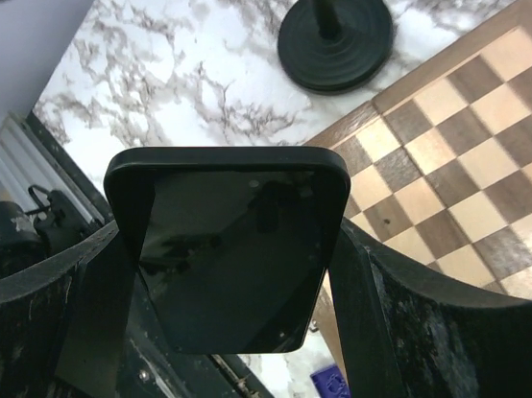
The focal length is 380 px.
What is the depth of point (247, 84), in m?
0.427
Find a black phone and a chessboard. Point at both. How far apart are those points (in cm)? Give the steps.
Black phone: pixel (229, 230), depth ~ 12.1 cm
Chessboard: pixel (448, 153), depth ~ 30.1 cm
Difference across the image ~ 17.0 cm
Depth difference = 30.1 - 12.1 = 18.0 cm
Distance = sqrt(difference across the image**2 + depth difference**2) = sqrt(17.0**2 + 18.0**2) = 24.8 cm
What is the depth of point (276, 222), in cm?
11.8
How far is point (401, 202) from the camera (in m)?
0.312
